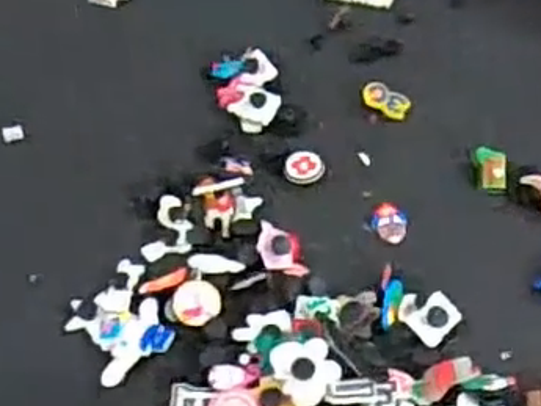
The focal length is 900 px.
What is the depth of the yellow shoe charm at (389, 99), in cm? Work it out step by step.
Opposite edges: (361, 88), (409, 113)
Physical size ≈ 3.6 cm
Size in pixels = √((409 - 361)² + (113 - 88)²) = 54 px
Depth = focal length × physical size / size in pixels = 900 × 3.6 / 54 = 60.0 cm
